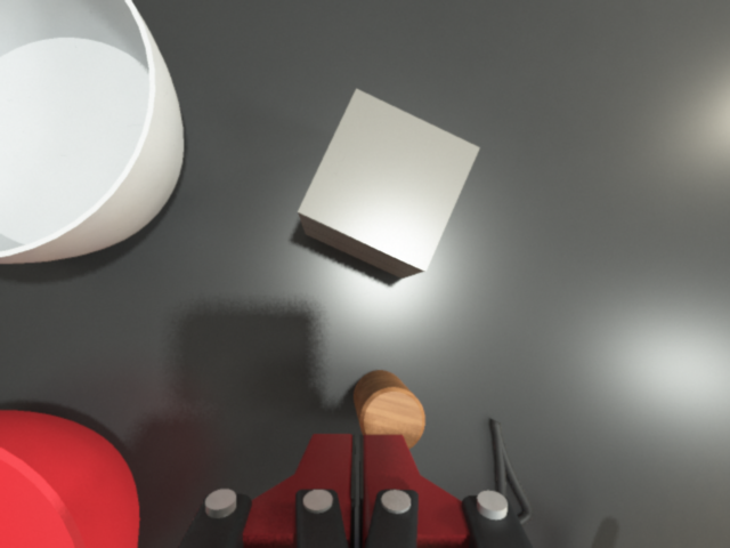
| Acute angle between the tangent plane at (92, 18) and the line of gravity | 13 degrees |
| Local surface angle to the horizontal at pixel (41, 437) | 85 degrees |
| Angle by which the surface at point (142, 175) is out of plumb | 2 degrees |
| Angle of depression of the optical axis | 84 degrees |
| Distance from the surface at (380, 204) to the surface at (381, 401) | 0.08 m |
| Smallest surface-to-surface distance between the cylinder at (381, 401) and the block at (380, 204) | 0.05 m |
